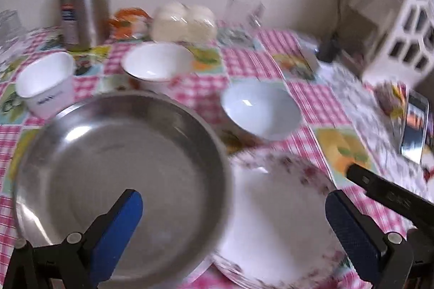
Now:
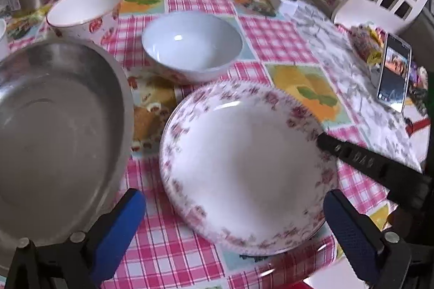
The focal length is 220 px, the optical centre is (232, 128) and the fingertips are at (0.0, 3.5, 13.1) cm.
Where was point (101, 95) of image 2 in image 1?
[192, 151]
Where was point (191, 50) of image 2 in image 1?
[259, 117]
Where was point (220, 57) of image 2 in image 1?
[281, 124]
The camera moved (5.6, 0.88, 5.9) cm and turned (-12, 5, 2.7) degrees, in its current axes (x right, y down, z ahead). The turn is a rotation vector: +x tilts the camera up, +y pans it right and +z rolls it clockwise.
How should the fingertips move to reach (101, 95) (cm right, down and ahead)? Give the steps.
Same point in image 1: (192, 151)
Lens distortion: too large to triangulate
Depth by eye ≈ 17.4 cm
Right of the camera ≈ -12.0 cm
Down from the camera ≈ -3.1 cm
From the fingertips = (right, down, depth) - fingertips = (-12.0, -3.1, 17.4) - (0.0, 3.5, 13.1) = (-12.0, -6.6, 4.3) cm
Between the fingers? no
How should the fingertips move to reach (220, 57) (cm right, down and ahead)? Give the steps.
Same point in image 1: (281, 124)
Lens distortion: small
With the camera's turn undone = (281, 124) rotated by (12, -5, -2.7) degrees = (261, 76)
Disparity in x = 261 - 220 = 41 px
Pixels from centre = 261 - 232 = 29 px
Depth = (focal length * move right - pixels from centre * move ahead) / disparity = (220 * 5.6 - 29 * 5.9) / 41 = (1232 - 171.1) / 41 = 1060.9 / 41 = 25.9 cm
Right of the camera ≈ -1.4 cm
Down from the camera ≈ -8.8 cm
From the fingertips = (right, down, depth) - fingertips = (-1.4, -8.8, 25.9) - (0.0, 3.5, 13.1) = (-1.4, -12.3, 12.8) cm
Between the fingers? no
